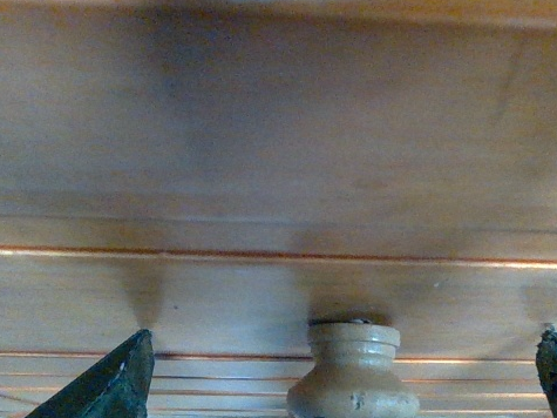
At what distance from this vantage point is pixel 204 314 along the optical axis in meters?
0.09

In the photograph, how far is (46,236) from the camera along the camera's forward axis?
0.216 feet

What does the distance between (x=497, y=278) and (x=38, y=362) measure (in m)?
0.12

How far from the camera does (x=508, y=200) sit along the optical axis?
0.192ft

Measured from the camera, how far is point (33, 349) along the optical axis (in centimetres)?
11.6

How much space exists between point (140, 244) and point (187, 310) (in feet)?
0.09

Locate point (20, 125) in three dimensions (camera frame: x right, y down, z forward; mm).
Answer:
(-29, -9, 54)

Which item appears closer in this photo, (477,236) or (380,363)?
(477,236)

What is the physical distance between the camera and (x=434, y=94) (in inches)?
1.88

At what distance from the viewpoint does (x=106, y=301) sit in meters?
0.09

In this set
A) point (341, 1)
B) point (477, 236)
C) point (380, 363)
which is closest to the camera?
point (341, 1)

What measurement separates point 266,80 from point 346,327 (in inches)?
2.13

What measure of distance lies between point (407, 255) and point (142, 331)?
53mm

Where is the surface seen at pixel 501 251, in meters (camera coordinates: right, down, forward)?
(0.032, 0.006, 0.065)

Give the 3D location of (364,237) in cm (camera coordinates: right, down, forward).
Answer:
(1.2, 0.4, 6.2)

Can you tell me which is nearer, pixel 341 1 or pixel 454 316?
pixel 341 1

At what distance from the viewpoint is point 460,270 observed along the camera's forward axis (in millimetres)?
70

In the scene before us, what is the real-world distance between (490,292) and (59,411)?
0.242 ft

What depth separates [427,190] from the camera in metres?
0.06

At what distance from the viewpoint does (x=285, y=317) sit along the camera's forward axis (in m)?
0.09

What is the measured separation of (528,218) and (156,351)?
8.8cm

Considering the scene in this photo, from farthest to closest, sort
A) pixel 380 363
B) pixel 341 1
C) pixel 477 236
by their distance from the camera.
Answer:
pixel 380 363 → pixel 477 236 → pixel 341 1

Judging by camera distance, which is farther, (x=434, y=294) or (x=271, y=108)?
(x=434, y=294)
